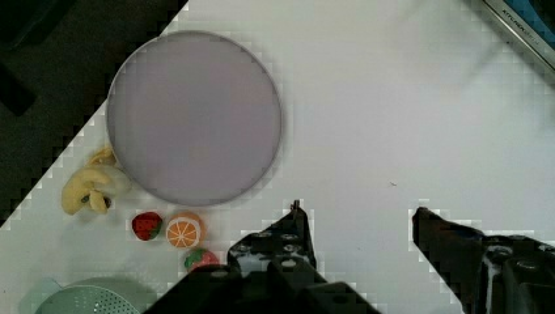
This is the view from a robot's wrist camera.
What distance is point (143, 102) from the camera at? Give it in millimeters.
Around 509 mm.
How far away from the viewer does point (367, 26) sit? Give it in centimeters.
Around 53.6 cm.
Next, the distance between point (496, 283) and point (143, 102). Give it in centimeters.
Around 47.0 cm.
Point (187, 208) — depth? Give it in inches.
Around 20.6 in.
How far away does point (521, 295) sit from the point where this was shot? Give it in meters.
Around 0.097 m.
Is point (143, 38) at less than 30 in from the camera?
Nope.
